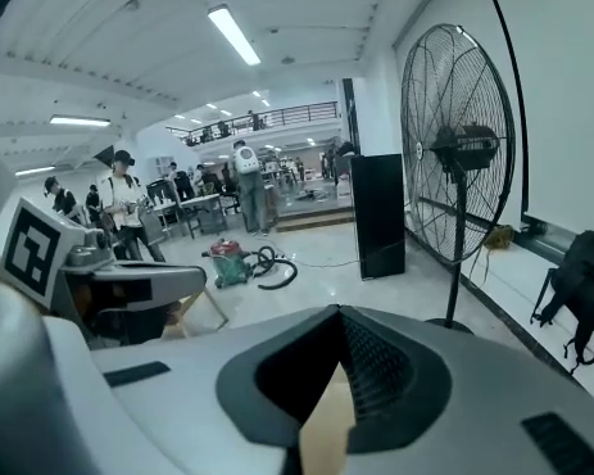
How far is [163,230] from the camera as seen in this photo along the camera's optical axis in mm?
4758

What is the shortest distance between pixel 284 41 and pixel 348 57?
138.0 cm

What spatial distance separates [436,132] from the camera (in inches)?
19.74

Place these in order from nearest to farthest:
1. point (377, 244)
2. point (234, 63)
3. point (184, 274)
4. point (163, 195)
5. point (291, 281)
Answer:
1. point (184, 274)
2. point (377, 244)
3. point (291, 281)
4. point (234, 63)
5. point (163, 195)

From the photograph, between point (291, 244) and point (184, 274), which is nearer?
point (184, 274)

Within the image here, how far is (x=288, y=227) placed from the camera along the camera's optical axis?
3616 mm

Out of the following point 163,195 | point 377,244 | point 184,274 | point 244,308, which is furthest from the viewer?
point 163,195

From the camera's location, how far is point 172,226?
4.924 m

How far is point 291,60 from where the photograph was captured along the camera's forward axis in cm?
222.5

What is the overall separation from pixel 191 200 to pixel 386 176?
4.179 m

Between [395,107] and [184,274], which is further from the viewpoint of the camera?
[395,107]

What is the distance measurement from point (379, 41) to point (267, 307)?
3.587m

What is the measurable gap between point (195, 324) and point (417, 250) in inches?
93.35

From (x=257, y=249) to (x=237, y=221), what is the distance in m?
1.902

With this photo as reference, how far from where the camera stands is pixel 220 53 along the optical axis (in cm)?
229.0

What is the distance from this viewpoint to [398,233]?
1.506 meters

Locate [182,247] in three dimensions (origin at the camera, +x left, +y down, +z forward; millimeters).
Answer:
(2339, 234, 3907)

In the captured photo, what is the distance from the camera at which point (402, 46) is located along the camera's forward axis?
1.579 metres

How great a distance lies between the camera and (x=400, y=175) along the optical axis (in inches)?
51.92

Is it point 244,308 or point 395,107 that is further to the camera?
point 395,107

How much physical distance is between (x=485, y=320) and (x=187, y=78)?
521.3 cm

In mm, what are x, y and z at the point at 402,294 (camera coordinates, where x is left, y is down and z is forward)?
(-833, 491, 1423)

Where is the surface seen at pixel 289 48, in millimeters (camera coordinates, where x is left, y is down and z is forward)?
(301, -3033, 2363)
